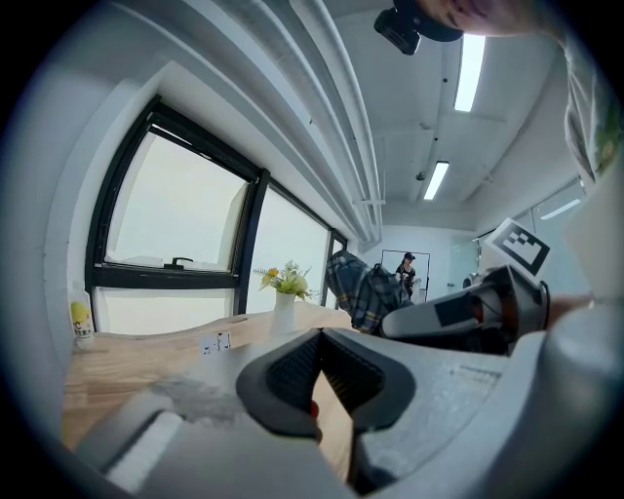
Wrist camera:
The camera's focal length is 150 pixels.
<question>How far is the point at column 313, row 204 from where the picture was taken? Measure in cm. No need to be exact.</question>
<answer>161</answer>
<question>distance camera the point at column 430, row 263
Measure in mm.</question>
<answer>2772</answer>
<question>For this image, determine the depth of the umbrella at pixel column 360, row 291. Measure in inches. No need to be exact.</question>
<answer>6</answer>
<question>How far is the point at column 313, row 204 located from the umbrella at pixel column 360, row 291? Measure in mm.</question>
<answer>1567</answer>
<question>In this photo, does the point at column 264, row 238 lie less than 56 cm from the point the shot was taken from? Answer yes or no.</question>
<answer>no</answer>
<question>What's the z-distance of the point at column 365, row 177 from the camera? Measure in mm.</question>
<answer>1353</answer>
